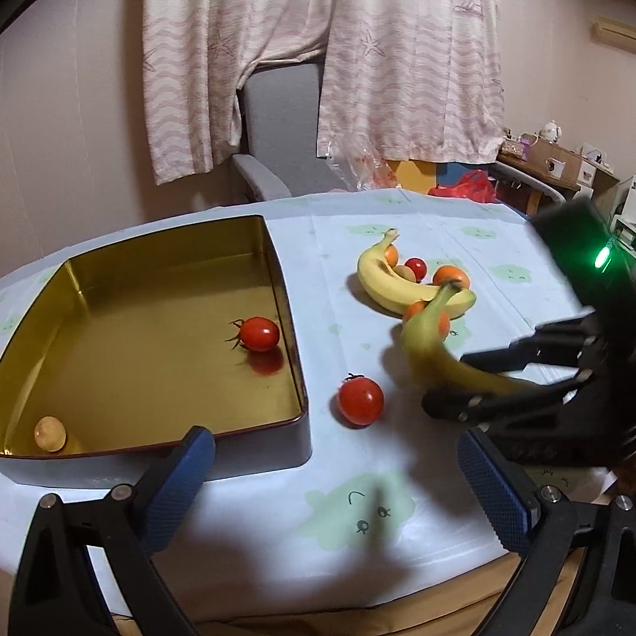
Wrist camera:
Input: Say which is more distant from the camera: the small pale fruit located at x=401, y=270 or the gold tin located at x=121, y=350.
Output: small pale fruit
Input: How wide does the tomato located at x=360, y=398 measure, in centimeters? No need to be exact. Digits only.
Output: 3
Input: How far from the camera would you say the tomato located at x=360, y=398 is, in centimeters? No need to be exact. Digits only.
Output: 18
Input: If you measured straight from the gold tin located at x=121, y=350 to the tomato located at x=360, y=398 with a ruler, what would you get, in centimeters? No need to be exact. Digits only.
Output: 22
